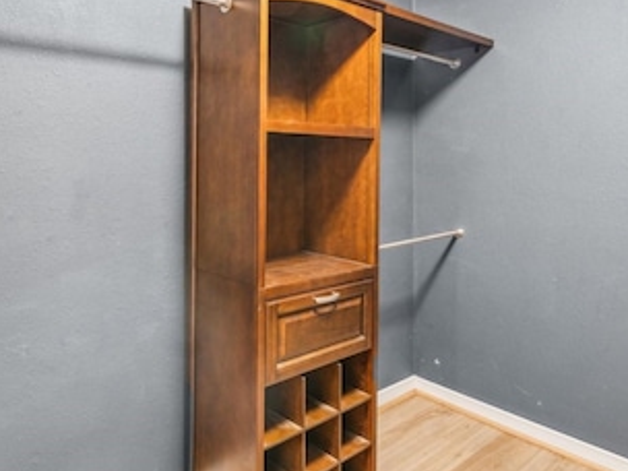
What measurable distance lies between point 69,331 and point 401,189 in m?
1.76

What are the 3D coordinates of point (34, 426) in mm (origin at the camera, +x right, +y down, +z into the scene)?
(-833, 545, 1355)

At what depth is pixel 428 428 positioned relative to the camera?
2408mm

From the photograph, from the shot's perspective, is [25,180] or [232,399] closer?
[25,180]

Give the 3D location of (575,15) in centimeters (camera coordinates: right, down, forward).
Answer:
(107, -95, 202)

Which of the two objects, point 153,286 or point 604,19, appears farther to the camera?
point 604,19

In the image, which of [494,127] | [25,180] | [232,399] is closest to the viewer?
[25,180]

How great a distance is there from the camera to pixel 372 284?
176cm

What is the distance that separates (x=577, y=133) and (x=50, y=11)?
2.08 meters

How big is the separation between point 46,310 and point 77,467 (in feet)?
1.67

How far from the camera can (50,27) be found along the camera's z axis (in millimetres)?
1214

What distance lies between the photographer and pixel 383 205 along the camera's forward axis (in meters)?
2.46

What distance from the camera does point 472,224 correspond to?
244 centimetres

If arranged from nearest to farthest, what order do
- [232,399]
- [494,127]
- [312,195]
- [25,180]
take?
[25,180] → [232,399] → [312,195] → [494,127]

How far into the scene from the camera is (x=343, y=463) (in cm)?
186

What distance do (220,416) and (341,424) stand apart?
438mm

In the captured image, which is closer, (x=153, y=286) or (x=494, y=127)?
(x=153, y=286)

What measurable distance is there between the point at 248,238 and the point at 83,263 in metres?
0.53

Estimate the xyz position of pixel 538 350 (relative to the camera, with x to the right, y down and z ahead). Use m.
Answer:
(0.95, 0.47, 2.33)

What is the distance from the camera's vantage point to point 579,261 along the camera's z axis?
7.12 feet

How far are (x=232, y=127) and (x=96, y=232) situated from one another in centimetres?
55

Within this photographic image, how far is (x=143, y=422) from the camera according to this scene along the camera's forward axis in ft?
5.28

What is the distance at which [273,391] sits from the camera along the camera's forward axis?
5.76ft
